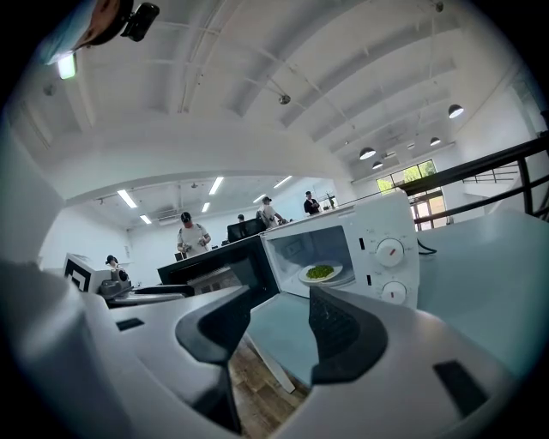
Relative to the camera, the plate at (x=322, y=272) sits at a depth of 40.6 centimetres.
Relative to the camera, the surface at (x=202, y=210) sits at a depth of 495.6 centimetres.
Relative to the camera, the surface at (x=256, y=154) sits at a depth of 257.1 centimetres.
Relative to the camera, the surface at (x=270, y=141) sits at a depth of 293.6 centimetres.
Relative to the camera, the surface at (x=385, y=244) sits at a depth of 15.5 centimetres.
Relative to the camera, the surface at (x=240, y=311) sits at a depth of 7.5 centimetres.
